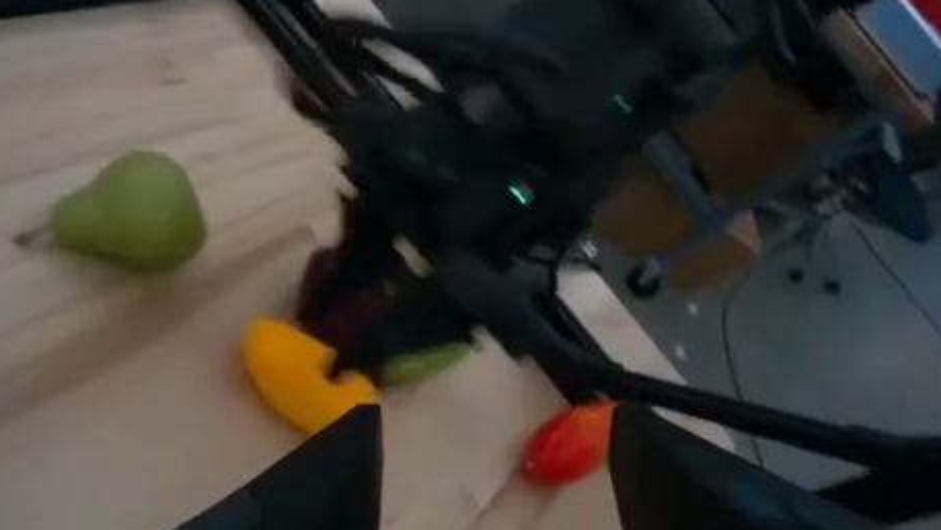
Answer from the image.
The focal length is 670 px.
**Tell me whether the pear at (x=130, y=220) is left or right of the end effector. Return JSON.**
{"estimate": "left"}

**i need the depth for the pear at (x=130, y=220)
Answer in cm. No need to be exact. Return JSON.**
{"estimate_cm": 42}

